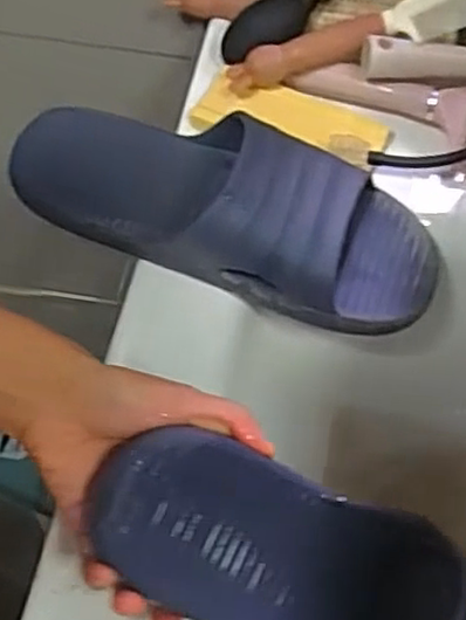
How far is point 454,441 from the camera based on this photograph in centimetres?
55.8

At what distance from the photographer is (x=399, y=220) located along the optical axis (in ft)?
1.647

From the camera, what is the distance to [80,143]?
0.531 meters

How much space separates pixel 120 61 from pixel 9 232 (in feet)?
0.692

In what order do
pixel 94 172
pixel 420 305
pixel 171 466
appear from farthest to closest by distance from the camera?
pixel 94 172 > pixel 420 305 > pixel 171 466

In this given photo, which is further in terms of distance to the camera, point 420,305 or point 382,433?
point 382,433

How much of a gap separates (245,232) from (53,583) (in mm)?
225

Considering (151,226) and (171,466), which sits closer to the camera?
(171,466)

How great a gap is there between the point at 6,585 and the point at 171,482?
14.96 inches

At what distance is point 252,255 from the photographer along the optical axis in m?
0.455

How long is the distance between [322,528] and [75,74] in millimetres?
510

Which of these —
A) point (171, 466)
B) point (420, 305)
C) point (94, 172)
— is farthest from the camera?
point (94, 172)

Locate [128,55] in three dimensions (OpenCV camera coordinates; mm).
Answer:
(-88, -219, 712)

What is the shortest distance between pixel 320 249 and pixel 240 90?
173 mm

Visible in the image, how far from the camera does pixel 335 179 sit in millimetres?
467

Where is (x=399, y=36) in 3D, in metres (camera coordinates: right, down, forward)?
(0.114, -0.182, 0.527)

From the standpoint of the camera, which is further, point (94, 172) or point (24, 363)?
point (94, 172)

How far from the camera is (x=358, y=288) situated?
1.597 ft

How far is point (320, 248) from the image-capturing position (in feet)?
1.488

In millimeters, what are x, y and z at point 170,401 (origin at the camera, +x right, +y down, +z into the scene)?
(-30, 47, 383)

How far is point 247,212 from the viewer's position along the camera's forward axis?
44.6 cm

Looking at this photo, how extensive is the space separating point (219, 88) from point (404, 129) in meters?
0.137

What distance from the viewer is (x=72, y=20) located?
70.3 centimetres
